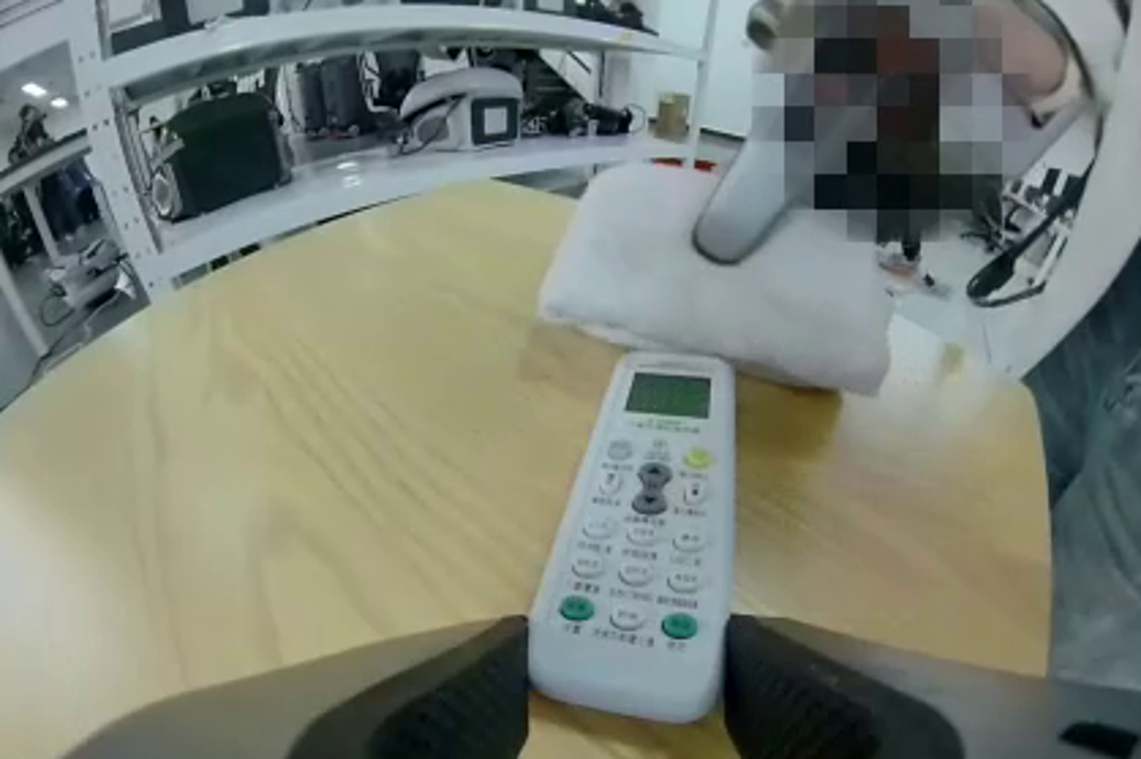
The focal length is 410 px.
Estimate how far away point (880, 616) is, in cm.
11.4
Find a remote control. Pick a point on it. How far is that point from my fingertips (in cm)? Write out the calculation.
Where the fingertips would meet: pixel (647, 614), depth ≈ 11.0 cm
Remote control: pixel (641, 526), depth ≈ 10.7 cm
Forward = object depth - fingertip depth = 10.7 - 11.0 = -0.3 cm
Right of the fingertips ≈ -0.2 cm
Down from the fingertips ≈ -2.7 cm
Distance = sqrt(forward^2 + right^2 + down^2) = sqrt((-0.3)^2 + (-0.2)^2 + (-2.7)^2) = 2.7 cm
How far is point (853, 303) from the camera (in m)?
0.161
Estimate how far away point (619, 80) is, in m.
1.654
